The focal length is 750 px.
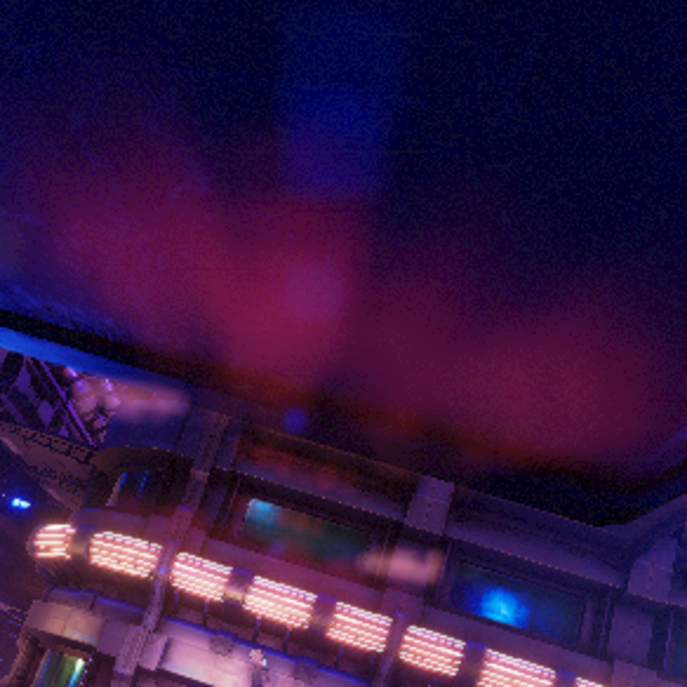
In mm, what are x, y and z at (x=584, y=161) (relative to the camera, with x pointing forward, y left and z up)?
(1271, -364, 261)

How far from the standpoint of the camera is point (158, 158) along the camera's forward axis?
1.53m

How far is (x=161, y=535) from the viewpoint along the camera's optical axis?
15773mm

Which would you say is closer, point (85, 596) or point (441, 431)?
point (441, 431)

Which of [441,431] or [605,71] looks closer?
[605,71]

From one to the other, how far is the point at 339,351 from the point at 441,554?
1585 centimetres

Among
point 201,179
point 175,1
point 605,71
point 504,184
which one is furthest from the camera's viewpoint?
point 201,179

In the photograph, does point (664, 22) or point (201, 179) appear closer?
point (664, 22)

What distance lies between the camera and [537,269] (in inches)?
59.1

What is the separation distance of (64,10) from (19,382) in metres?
26.6

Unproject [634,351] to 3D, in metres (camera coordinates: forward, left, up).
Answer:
(1.63, -0.59, -0.04)

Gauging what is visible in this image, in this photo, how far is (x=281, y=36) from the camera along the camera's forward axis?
1235 mm

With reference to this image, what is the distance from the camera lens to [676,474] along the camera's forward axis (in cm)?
219

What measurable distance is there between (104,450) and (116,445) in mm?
680

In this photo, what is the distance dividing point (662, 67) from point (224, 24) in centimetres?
62

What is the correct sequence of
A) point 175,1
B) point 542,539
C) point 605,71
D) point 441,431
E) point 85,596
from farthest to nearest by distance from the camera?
1. point 542,539
2. point 85,596
3. point 441,431
4. point 175,1
5. point 605,71

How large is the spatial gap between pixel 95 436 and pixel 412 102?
34.7 meters

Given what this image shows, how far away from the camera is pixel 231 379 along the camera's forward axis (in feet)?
7.33

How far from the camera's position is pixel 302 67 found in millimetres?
1270

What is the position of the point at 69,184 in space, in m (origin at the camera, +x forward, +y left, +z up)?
(1.68, 0.60, 0.33)

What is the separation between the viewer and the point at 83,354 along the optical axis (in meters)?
2.27

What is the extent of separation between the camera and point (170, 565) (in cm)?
1481

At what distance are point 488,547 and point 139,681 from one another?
8.19 m
